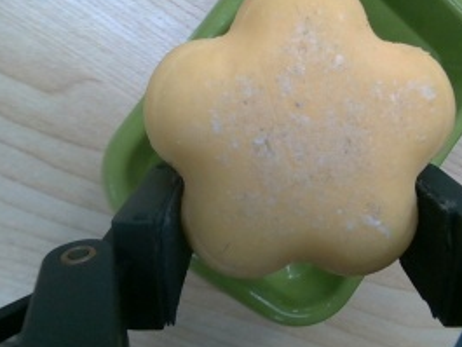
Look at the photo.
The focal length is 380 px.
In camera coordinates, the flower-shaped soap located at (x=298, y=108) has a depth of 74 millimeters.
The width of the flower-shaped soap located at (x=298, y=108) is 63 millimeters.
